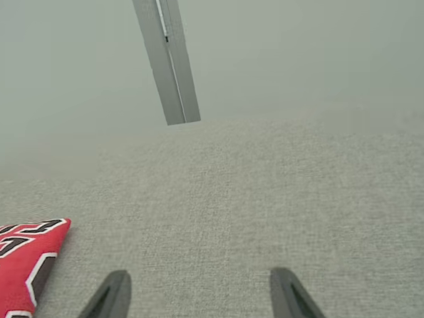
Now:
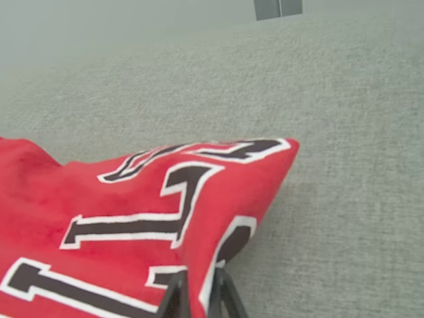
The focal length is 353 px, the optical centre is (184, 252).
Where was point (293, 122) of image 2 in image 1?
[163, 192]
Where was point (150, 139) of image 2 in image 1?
[74, 207]
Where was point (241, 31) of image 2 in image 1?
[140, 136]
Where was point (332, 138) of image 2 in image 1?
[183, 200]
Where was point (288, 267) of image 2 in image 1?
[151, 269]
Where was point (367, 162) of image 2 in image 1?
[199, 212]
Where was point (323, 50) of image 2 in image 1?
[187, 149]
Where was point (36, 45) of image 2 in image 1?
out of view
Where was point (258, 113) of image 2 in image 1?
[144, 188]
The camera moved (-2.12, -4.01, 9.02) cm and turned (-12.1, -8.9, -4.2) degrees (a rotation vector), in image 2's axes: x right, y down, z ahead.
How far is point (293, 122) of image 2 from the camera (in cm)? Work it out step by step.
Match in image 1: (163, 192)
Lens distortion: small
Corrected for the turn = (163, 192) rotated by (12.1, 8.9, 4.2) degrees = (226, 111)
Shift in x = 226 - 293 = -67 px
Pixels from centre = 226 - 184 = 42 px
Depth = (focal length * move right - pixels from centre * move ahead) / shift = (353 * (-2.12) - 42 * 9.02) / (-67) = (-748.36 - 378.84) / (-67) = -1127.2 / (-67) = 16.8 cm
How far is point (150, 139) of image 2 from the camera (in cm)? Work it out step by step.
Match in image 1: (74, 207)
Lens distortion: small
Corrected for the turn = (74, 207) rotated by (12.1, 8.9, 4.2) degrees = (134, 125)
Shift in x = 134 - 150 = -16 px
Pixels from centre = 134 - 184 = -50 px
Depth = (focal length * move right - pixels from centre * move ahead) / shift = (353 * (-2.12) - (-50) * 9.02) / (-16) = (-748.36 - (-451)) / (-16) = -297.36 / (-16) = 18.6 cm
